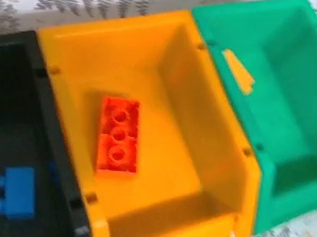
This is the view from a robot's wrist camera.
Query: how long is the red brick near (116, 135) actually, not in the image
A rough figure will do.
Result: 6 centimetres
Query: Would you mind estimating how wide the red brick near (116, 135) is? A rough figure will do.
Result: 3 centimetres
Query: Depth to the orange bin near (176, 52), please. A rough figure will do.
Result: 34 centimetres
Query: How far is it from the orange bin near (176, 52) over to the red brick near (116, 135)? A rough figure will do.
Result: 8 centimetres
